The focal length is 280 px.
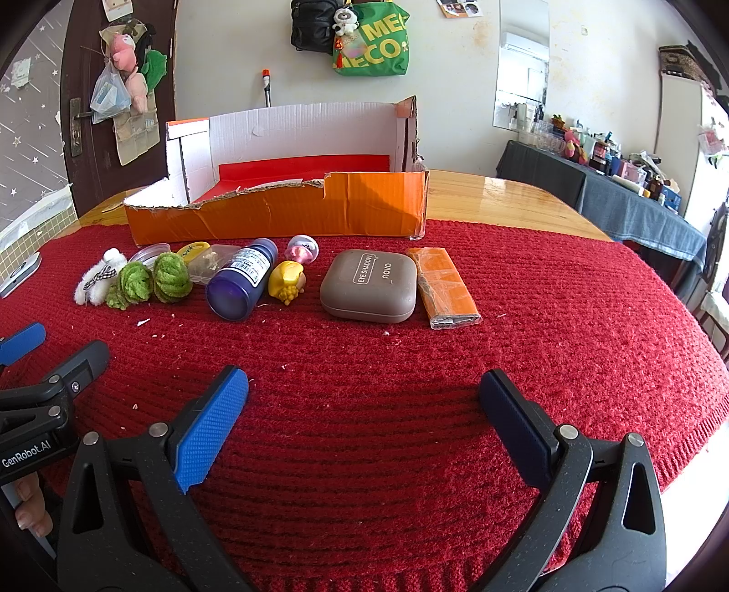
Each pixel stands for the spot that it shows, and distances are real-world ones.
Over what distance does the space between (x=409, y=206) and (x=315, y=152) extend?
0.782ft

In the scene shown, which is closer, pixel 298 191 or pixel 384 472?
pixel 384 472

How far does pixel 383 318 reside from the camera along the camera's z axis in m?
0.141

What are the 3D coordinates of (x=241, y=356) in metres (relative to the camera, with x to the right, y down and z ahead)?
(-0.060, 0.028, 0.127)

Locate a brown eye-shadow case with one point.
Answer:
[369, 287]

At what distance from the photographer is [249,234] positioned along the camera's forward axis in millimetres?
210

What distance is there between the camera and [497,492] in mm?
79

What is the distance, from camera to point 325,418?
106 mm

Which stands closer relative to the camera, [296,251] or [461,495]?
[461,495]

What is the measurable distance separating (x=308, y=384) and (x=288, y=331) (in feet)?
0.113

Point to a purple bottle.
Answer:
(242, 284)

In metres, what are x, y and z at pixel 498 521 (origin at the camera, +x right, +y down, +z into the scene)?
(0.050, 0.082, 0.070)

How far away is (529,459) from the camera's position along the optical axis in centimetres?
6.6

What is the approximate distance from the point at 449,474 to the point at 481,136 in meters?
1.362

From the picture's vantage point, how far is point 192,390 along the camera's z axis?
0.109 metres

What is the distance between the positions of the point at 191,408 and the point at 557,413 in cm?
15.6

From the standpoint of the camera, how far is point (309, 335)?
5.55 inches

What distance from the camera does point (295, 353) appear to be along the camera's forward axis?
132 mm

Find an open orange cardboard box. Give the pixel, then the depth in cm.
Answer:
(283,218), 20.2 cm

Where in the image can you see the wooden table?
[501, 196]

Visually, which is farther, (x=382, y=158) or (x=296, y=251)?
(x=382, y=158)

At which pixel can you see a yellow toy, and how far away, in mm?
[287,282], 145 mm

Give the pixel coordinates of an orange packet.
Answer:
(447, 287)
